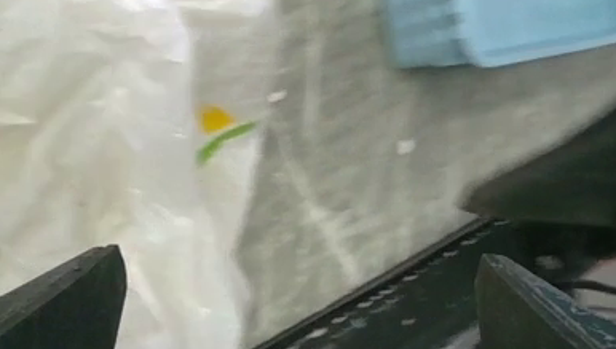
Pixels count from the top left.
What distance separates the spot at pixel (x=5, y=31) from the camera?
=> approx. 20.2 cm
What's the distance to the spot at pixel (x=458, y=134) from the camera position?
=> approx. 51.0 cm
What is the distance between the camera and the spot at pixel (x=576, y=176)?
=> approx. 27.8 cm
